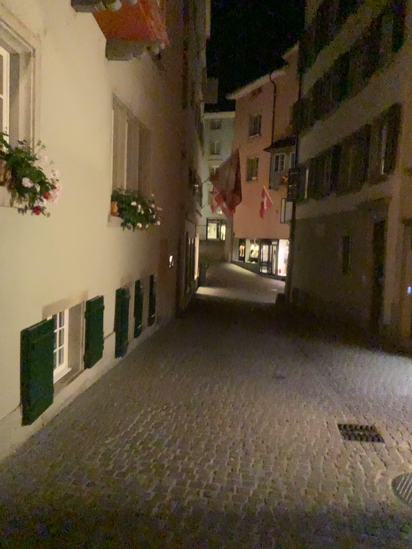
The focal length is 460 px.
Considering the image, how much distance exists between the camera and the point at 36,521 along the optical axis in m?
2.76

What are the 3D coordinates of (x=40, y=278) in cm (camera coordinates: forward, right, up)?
(414, -148, -9)

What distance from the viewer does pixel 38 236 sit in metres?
4.04

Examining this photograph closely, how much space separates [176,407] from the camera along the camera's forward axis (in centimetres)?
497

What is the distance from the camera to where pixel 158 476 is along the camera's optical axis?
3.42 metres

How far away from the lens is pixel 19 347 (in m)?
3.72

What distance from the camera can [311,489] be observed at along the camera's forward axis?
3.38 m

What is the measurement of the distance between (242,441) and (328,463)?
77 centimetres

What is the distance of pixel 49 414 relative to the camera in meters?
4.45

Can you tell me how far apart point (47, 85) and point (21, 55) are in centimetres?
30

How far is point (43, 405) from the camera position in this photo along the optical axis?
4.23 meters

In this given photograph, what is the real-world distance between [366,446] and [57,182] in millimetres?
3863

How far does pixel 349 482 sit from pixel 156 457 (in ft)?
5.01

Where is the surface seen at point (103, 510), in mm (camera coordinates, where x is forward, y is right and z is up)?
(2928, -651, -1542)

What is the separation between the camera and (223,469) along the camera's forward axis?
359 cm

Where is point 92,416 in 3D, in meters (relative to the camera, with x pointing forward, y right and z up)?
(4.56, -1.12, -1.47)
